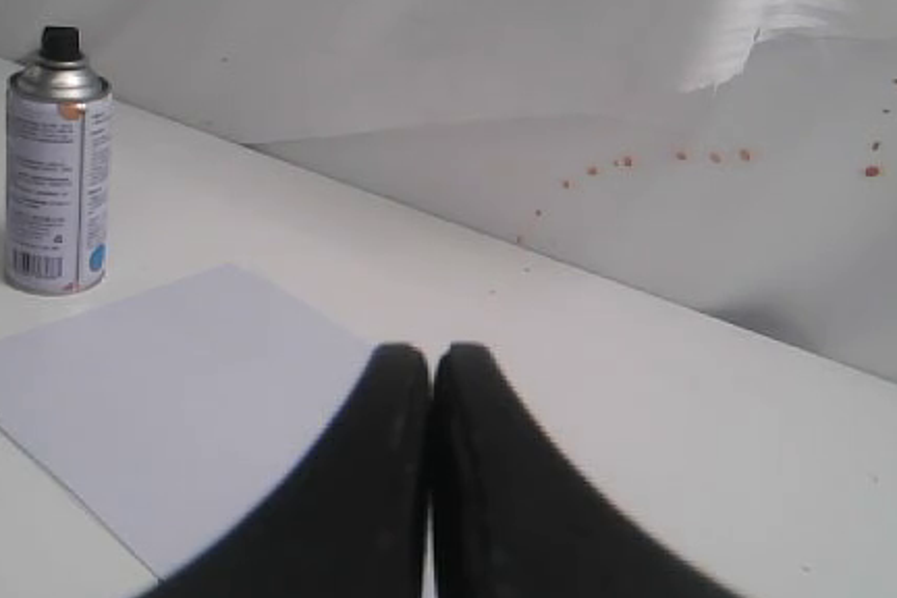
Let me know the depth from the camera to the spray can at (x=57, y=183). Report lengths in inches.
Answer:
23.6
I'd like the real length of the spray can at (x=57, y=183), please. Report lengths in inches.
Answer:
6.5
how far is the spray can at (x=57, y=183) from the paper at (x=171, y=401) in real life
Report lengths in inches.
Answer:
5.8
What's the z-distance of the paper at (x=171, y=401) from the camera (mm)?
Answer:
552
